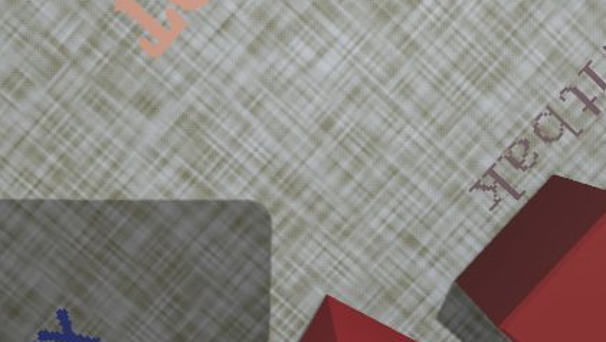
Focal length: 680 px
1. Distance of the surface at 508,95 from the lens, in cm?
15.2 cm.
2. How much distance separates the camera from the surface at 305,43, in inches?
5.9 in.
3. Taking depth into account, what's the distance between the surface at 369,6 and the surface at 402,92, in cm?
2.0 cm.
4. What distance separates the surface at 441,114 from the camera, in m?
0.152 m.
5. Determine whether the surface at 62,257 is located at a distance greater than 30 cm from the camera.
Nope.
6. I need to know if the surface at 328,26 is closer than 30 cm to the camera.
Yep.
